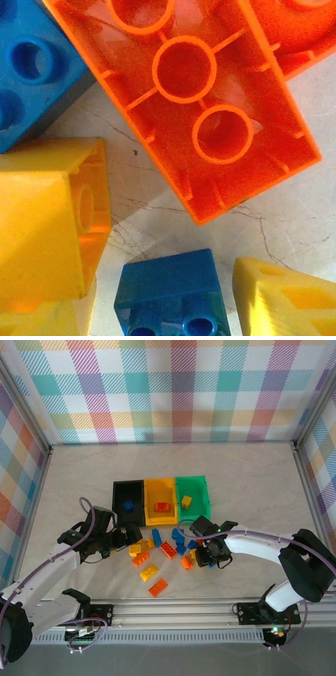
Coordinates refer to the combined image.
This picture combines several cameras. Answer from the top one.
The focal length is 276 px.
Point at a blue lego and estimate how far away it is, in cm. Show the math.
Position in the image: (170, 287)
Edges: (114, 312), (221, 291)
Apparent size = √((221 - 114)² + (312 - 291)²) = 109 px
True size ≈ 3.1 cm
Depth = focal length · true size / apparent size = 276 · 3.1 / 109 = 7.8 cm
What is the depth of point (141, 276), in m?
0.089
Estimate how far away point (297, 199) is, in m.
0.086
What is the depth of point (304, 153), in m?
0.061
